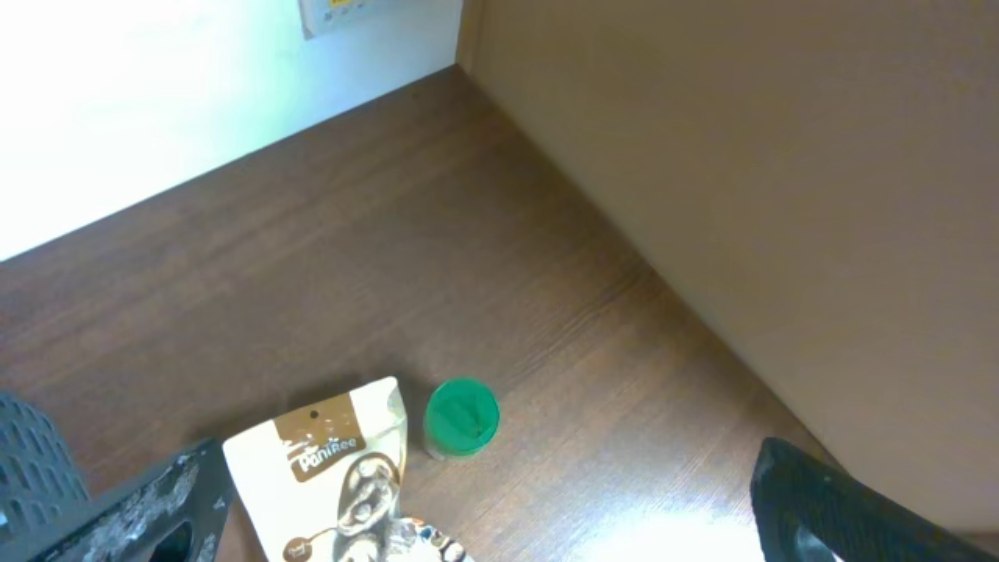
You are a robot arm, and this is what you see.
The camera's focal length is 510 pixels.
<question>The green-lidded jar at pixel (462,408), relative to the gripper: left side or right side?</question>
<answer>left</answer>
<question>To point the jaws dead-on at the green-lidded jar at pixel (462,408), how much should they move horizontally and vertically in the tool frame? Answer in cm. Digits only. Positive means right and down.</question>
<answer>(-3.1, 22.1)</answer>
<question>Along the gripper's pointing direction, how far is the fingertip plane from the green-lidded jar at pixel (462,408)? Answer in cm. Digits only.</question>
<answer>29.2</answer>
